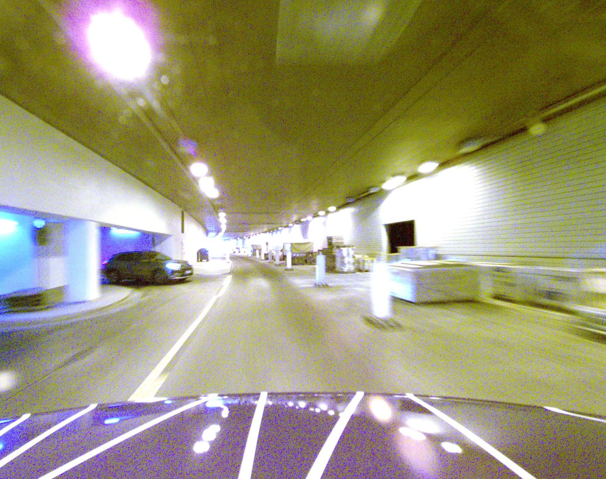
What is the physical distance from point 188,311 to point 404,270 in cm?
578

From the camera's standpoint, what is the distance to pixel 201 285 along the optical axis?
40.0 ft

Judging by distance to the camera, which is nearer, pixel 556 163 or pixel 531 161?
pixel 556 163

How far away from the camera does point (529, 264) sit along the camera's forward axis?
26.6 ft

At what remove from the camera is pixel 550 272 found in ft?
24.9

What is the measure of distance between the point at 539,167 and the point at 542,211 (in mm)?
1083

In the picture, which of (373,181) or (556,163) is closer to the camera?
(556,163)

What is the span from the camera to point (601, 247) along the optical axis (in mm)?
6732

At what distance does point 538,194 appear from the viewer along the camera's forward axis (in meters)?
7.97

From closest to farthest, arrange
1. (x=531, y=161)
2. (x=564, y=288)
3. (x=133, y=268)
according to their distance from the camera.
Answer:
1. (x=564, y=288)
2. (x=531, y=161)
3. (x=133, y=268)

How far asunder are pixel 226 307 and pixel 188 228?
16071 millimetres

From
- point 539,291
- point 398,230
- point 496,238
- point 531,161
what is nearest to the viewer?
point 539,291

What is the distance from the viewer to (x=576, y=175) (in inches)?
283

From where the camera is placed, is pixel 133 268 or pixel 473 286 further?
pixel 133 268

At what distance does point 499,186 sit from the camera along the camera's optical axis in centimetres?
909

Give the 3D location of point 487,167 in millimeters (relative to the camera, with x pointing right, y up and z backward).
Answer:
(5374, 2144, -9496)

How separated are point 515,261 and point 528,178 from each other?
215 cm

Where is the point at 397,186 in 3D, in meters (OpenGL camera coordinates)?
(4.14, 2.39, -13.78)

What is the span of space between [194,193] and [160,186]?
2.22m

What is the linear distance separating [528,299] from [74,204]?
1125 cm

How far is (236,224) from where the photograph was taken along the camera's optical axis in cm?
3404

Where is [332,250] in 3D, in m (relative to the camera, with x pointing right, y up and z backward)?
(1.57, -0.69, -17.81)

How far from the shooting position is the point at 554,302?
265 inches
